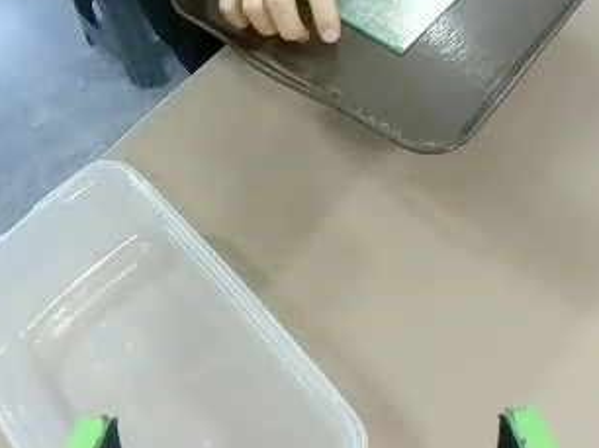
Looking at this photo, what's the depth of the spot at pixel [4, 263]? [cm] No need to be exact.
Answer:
Looks like 56cm.
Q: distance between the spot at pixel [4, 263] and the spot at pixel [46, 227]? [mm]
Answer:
I'd say 46mm.
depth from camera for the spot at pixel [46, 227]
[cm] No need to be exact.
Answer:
Around 57cm.
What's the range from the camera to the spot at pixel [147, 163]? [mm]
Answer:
Estimated at 672mm.
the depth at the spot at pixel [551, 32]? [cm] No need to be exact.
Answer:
Maybe 47cm.
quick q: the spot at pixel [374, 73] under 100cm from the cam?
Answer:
Yes
